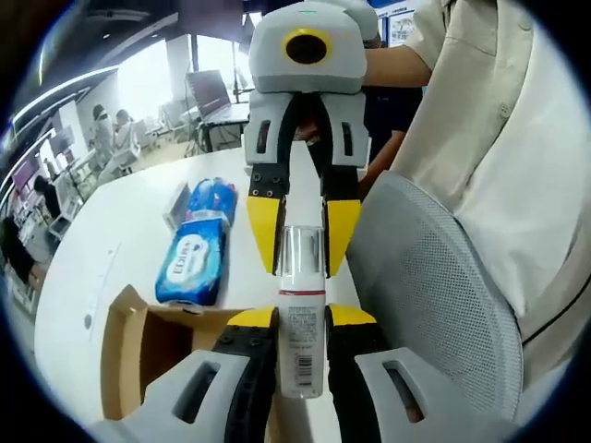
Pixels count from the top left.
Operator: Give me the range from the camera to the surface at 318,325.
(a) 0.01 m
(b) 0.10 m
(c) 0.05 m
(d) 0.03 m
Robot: (b)
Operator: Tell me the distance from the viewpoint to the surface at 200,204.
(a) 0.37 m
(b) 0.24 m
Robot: (a)
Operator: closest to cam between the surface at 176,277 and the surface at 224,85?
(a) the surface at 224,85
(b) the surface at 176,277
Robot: (b)
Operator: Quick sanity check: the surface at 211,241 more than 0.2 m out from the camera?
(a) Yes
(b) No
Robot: (a)
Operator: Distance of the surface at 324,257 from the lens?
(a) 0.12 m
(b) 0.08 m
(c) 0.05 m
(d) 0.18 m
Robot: (a)
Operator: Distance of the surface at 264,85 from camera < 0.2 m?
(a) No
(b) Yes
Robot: (b)
